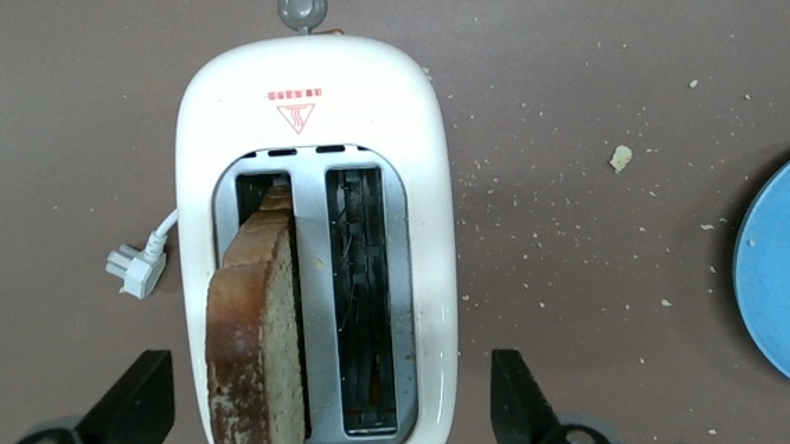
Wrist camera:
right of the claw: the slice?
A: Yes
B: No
B
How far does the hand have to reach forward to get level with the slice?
1.2 cm
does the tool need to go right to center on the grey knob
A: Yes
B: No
B
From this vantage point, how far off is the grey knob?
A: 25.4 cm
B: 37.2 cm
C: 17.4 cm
A
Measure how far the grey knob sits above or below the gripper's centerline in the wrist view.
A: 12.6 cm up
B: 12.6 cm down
A
